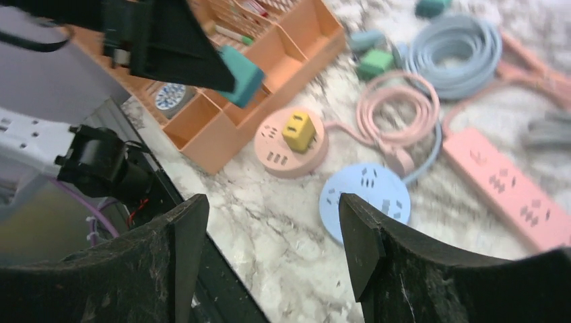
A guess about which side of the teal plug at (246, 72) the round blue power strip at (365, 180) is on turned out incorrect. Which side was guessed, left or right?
left
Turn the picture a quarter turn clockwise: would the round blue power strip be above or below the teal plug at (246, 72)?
below
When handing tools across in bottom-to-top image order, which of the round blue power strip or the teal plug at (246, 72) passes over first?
the round blue power strip
